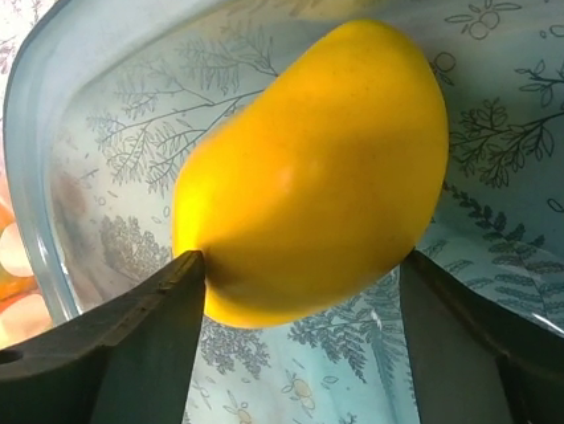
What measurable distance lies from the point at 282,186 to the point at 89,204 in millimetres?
216

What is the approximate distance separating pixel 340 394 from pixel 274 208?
0.130m

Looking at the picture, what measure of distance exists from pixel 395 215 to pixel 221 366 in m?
0.184

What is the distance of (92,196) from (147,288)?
20.8 centimetres

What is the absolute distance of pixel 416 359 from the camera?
0.125m

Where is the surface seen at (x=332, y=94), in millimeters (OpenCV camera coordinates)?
(13, -29, 127)

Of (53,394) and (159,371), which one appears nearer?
(53,394)

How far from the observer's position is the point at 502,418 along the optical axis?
0.069 m

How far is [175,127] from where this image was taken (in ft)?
0.757

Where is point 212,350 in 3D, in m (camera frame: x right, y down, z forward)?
(-0.037, 0.074, 0.282)

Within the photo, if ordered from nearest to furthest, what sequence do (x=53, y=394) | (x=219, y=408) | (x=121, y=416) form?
(x=53, y=394) → (x=121, y=416) → (x=219, y=408)

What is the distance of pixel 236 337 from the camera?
0.262m

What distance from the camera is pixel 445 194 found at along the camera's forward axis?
0.518 ft

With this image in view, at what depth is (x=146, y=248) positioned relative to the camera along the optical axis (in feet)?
0.939

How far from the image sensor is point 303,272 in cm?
13.4

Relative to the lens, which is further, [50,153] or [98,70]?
[50,153]

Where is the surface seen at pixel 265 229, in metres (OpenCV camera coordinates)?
(-0.004, 0.004, 0.131)

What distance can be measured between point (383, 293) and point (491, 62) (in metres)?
0.091

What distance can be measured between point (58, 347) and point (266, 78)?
0.422 feet

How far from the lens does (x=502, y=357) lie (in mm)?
73

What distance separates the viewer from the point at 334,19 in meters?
0.160

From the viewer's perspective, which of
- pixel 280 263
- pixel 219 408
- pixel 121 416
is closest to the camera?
pixel 121 416
